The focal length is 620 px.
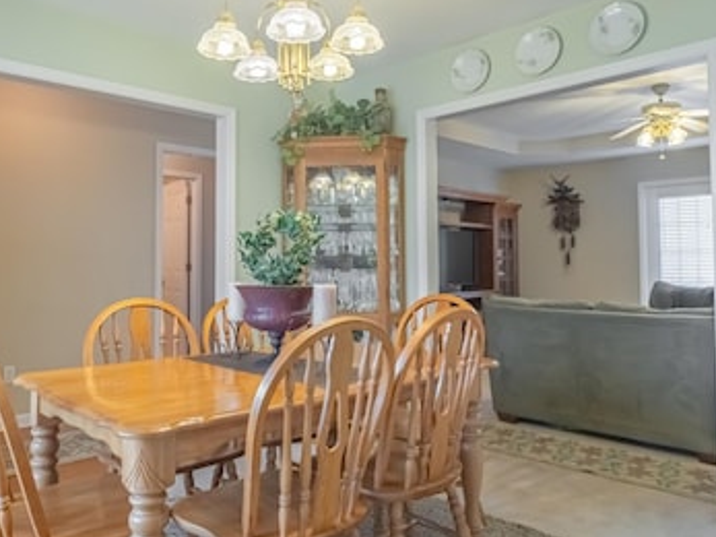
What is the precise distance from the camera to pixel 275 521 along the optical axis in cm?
161

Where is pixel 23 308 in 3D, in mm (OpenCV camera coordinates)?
(-2308, 275, 4091)

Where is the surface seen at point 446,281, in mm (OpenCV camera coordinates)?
(963, 140, 7062)

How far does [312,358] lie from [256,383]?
700 millimetres

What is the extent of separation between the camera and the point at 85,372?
211cm

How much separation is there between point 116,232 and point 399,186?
2.19 meters

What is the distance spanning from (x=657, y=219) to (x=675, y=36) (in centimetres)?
469

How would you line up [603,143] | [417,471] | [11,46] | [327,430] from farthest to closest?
[603,143] > [11,46] > [417,471] > [327,430]

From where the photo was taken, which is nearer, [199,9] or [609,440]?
[199,9]

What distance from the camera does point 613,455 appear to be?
372 centimetres

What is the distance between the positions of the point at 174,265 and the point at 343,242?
276 centimetres

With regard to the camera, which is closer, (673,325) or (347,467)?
(347,467)

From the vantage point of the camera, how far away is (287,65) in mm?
2189

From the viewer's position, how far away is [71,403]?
5.41ft

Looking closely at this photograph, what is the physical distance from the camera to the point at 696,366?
358cm

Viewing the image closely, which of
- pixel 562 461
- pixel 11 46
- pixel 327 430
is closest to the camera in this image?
pixel 327 430

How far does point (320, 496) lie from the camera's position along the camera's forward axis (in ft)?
5.12

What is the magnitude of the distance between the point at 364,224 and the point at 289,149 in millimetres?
688

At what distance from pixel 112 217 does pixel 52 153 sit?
24.9 inches

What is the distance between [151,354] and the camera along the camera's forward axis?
2.70 metres

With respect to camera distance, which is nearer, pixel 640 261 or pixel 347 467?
pixel 347 467

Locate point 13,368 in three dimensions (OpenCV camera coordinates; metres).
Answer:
(-2.34, 0.68, 4.04)

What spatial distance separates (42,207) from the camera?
417 centimetres
